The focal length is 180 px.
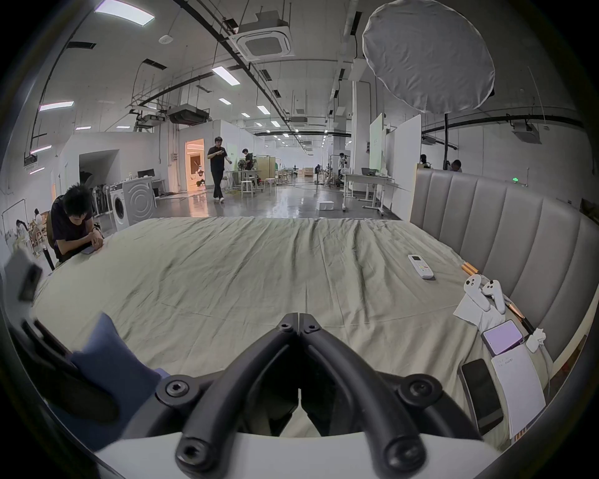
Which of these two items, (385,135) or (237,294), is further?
(385,135)

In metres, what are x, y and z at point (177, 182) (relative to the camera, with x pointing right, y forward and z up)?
(-5.184, 6.122, 2.415)

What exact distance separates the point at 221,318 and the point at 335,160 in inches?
281.59

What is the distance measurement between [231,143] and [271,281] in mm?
7782

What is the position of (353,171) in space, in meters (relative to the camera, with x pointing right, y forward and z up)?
(1.740, 5.263, 2.200)

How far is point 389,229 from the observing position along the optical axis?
0.848 metres

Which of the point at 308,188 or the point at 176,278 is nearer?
the point at 176,278

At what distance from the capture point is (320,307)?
369mm

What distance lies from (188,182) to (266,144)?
3.667 meters

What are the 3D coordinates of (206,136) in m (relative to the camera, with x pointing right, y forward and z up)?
(-3.714, 5.689, 4.125)

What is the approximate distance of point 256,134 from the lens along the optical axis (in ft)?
21.448

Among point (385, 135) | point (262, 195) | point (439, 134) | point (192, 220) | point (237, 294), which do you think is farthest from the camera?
point (439, 134)

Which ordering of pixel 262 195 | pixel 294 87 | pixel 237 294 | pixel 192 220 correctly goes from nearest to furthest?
pixel 237 294
pixel 192 220
pixel 262 195
pixel 294 87

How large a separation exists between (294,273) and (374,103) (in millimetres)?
6558

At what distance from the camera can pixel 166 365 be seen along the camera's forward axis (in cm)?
19.2

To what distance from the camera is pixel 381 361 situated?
23.5 centimetres

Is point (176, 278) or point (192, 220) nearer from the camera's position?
point (176, 278)

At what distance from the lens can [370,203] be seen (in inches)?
160.94

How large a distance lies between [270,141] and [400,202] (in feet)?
19.730

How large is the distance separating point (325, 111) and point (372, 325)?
27.744 ft

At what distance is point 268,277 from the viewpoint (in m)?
0.468

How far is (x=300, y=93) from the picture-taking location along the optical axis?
5803mm

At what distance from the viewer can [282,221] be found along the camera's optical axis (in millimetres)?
945
